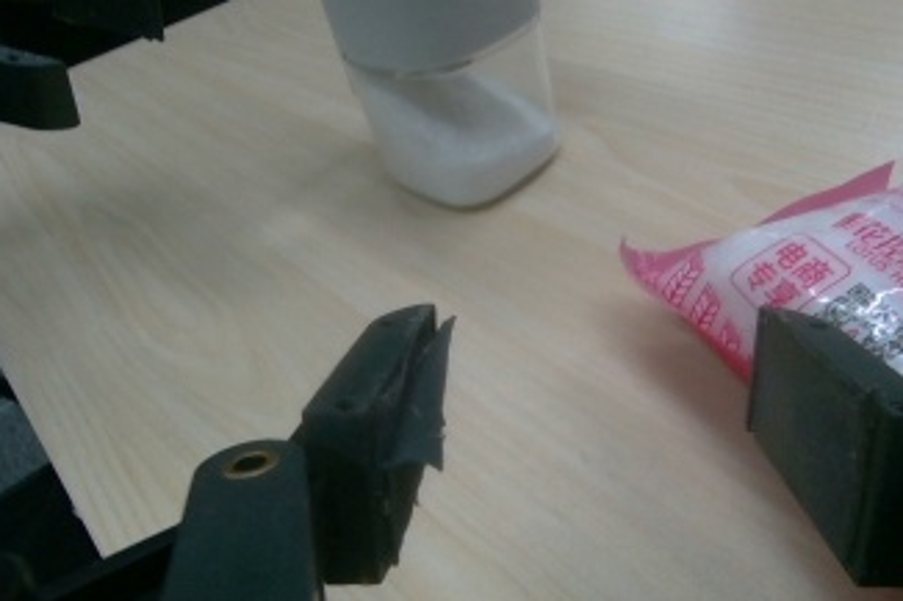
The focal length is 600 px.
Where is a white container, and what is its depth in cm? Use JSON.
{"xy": [436, 31], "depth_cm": 21.3}
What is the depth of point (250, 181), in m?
0.32
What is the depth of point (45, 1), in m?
0.23
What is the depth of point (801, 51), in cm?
32.5
